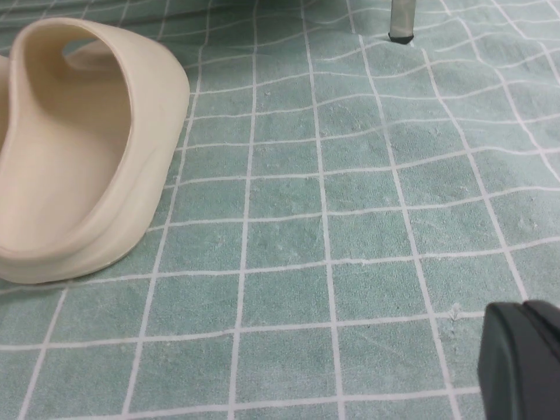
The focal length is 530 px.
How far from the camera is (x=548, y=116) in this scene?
12.98 inches

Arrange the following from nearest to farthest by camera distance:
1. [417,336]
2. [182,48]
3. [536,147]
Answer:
[417,336]
[536,147]
[182,48]

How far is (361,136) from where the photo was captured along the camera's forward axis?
33.7cm

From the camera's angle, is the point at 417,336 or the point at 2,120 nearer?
the point at 417,336

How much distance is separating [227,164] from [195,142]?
36mm

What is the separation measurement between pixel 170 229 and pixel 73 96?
0.421ft

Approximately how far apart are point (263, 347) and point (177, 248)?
0.082 meters

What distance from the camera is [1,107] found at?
1.100 ft

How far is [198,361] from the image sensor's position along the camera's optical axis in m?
0.231

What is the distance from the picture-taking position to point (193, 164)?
0.337 meters

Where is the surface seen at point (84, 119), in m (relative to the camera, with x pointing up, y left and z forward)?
(0.058, 0.126, 0.348)

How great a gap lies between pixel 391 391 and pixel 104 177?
0.203 meters

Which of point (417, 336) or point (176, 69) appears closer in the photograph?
point (417, 336)

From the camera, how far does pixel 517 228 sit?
0.263m

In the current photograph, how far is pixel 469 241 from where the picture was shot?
261 millimetres

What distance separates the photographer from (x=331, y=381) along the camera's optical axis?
0.215 meters

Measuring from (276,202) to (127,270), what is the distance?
0.288 ft

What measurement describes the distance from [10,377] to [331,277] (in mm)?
151

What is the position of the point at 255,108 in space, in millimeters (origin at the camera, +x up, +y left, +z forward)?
(72, 17, 376)

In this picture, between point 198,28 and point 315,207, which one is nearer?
point 315,207

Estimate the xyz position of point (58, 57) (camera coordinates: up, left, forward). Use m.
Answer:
(0.101, 0.146, 0.356)

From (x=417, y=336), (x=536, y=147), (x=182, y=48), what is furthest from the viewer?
(x=182, y=48)

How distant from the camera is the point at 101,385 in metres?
0.230
